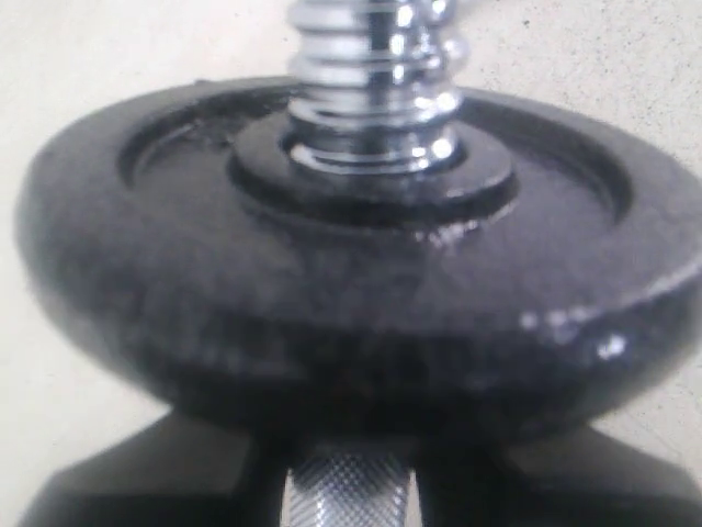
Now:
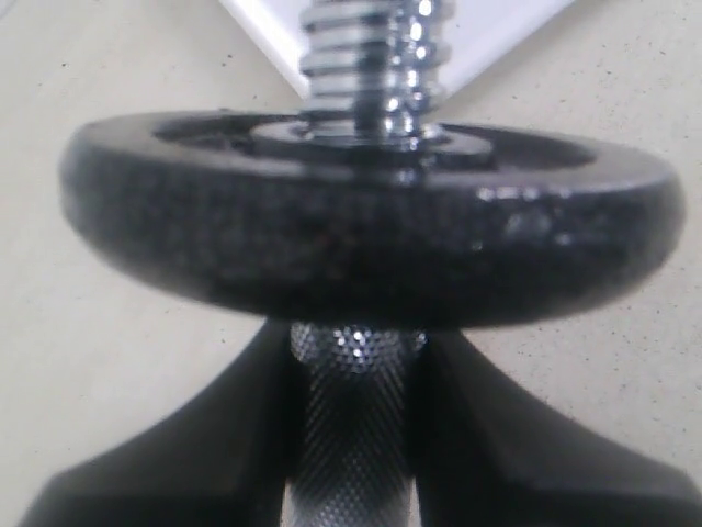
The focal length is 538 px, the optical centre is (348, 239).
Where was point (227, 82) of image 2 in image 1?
out of view
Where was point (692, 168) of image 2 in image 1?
out of view
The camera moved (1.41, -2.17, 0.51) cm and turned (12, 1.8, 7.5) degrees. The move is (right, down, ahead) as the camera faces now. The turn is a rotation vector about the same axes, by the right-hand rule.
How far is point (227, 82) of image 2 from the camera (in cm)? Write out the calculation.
Same point in image 1: out of view, so can't triangulate
Depth by eye ~ 28.6 cm
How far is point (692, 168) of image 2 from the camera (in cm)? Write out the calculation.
Same point in image 1: out of view, so can't triangulate
Depth by eye ~ 22.4 cm
